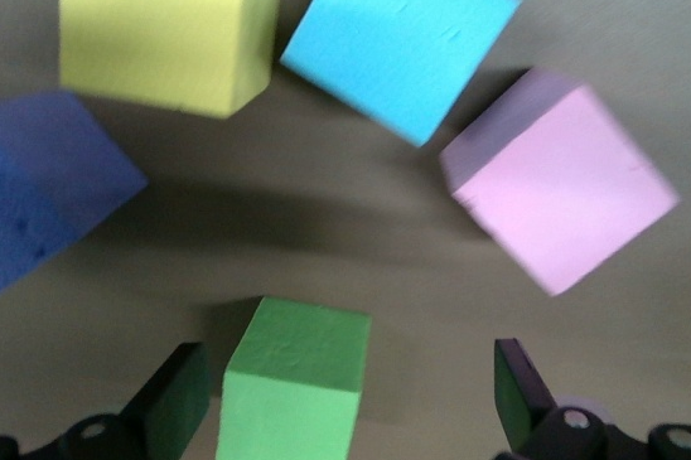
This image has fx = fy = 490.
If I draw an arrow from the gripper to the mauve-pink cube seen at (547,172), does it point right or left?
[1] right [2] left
1
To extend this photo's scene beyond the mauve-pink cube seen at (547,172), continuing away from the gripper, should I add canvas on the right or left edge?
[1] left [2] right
2
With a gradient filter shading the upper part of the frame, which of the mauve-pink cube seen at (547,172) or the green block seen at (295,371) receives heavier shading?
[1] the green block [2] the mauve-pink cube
2
